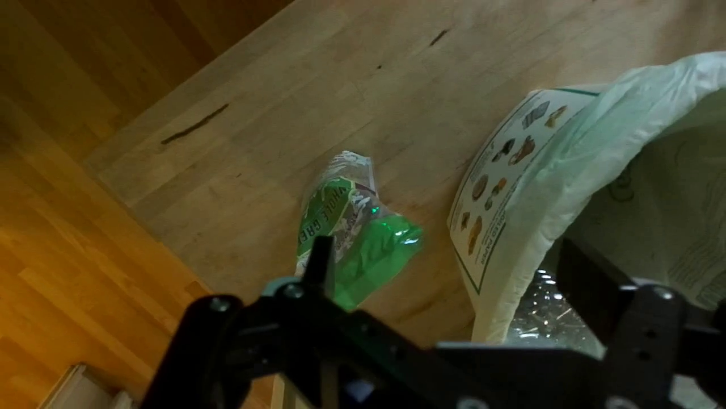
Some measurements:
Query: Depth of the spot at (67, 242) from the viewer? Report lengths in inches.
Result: 57.4in
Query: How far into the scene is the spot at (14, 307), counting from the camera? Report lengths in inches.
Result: 60.1in
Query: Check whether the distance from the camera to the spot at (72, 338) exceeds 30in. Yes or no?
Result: yes
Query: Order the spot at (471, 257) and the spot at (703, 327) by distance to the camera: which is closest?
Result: the spot at (703, 327)
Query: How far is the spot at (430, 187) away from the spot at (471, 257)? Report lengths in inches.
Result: 4.7in
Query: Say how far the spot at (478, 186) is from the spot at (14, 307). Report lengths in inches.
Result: 71.9in
